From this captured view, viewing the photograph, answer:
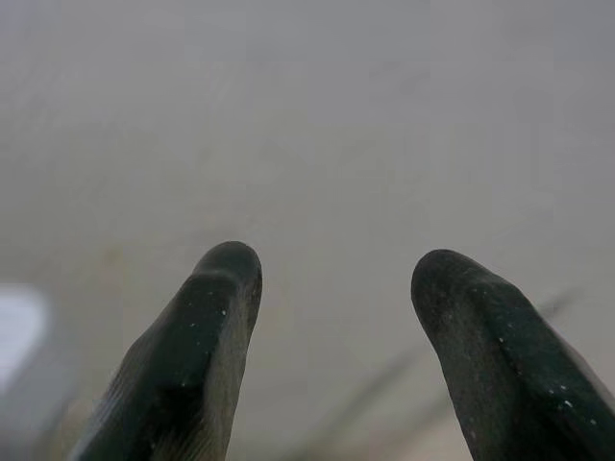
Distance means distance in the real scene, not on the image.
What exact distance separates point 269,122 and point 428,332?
5.49 inches

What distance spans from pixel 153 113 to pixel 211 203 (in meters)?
0.06

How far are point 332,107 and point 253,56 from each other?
0.145 ft

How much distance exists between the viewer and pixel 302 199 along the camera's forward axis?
22.6 cm

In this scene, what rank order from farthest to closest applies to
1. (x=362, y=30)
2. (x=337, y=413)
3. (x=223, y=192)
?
(x=337, y=413)
(x=223, y=192)
(x=362, y=30)

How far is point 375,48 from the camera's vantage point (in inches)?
6.85

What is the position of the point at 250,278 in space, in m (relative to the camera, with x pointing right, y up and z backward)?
(-0.014, -0.011, -0.090)

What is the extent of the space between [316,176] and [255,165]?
0.114 ft

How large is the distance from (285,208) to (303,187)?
0.02 m

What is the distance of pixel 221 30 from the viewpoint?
0.17 meters

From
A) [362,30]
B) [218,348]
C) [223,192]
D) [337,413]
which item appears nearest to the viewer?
[218,348]

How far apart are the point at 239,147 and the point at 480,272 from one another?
157 mm

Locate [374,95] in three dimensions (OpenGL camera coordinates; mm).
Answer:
(30, 65, -187)

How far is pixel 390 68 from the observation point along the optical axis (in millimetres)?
179

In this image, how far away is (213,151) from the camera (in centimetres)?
21.1

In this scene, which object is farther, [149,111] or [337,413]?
[337,413]

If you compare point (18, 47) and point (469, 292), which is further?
point (18, 47)

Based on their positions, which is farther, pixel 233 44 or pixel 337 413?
pixel 337 413

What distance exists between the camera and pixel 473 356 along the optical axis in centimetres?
7.2

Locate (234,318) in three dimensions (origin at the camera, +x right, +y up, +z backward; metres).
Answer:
(-0.014, -0.016, -0.072)

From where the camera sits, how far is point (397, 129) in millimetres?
197

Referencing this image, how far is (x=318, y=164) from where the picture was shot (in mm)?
212

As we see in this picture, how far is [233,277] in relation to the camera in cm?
7.8
